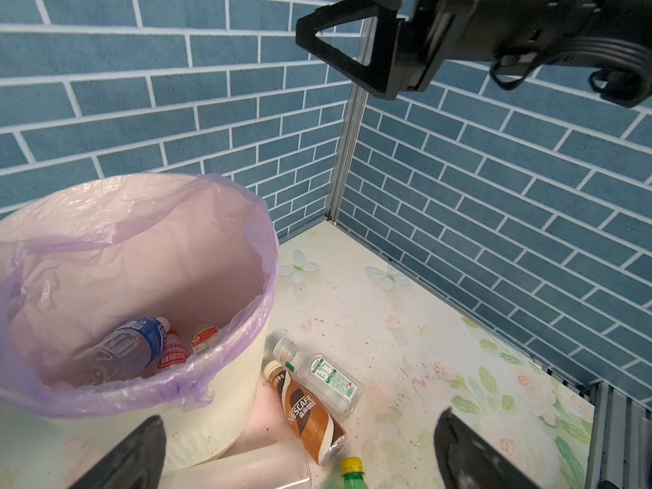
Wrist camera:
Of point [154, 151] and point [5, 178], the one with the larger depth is point [154, 151].
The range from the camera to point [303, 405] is 40 cm.
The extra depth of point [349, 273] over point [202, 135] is 25 cm.
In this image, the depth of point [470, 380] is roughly 56 cm.
